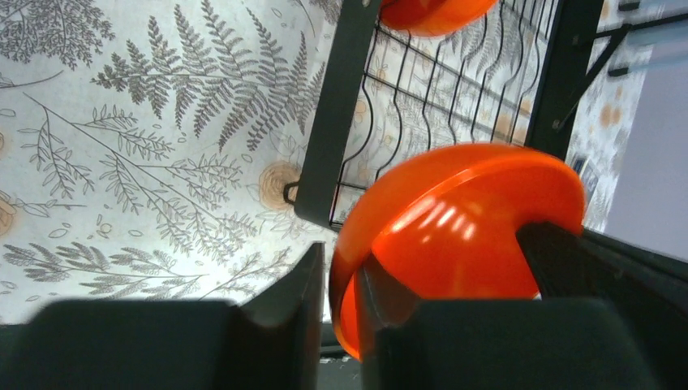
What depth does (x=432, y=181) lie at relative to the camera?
110 millimetres

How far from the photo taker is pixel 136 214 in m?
0.23

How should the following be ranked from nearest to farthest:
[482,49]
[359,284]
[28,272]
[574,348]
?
[574,348], [359,284], [28,272], [482,49]

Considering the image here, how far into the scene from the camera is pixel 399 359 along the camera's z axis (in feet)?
0.15

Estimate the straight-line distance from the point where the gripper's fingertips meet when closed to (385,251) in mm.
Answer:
28

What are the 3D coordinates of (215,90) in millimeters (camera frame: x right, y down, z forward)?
(-90, -75, 240)

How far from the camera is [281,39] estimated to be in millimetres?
260

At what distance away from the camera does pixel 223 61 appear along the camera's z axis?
0.24 metres

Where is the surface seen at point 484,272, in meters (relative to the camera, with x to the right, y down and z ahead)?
(0.072, 0.038, 0.180)

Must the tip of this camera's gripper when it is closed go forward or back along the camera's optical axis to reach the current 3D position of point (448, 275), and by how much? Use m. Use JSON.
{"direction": "forward", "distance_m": 0.032}

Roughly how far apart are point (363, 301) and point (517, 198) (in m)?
0.11

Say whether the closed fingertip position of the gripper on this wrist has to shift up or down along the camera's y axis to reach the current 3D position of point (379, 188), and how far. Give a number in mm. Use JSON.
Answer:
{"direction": "up", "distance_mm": 22}

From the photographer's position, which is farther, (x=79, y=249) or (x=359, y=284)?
(x=79, y=249)

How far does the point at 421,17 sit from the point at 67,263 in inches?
10.88

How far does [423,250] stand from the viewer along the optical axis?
6.94 inches

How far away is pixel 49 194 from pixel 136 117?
0.07 metres

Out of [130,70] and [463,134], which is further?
[463,134]

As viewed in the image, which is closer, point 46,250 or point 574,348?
point 574,348

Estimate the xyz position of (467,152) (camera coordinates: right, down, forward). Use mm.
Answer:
(42, -16, 120)

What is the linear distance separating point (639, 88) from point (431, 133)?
531 millimetres

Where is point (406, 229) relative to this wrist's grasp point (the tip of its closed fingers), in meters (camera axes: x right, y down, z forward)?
(0.032, -0.004, 0.021)

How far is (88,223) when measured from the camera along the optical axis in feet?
0.70

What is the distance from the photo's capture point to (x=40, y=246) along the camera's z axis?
20.2 cm

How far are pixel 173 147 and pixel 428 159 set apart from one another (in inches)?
7.20

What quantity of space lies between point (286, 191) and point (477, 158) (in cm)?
18.7

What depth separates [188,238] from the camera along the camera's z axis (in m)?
0.25

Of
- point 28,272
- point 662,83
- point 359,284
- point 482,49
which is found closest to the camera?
point 359,284
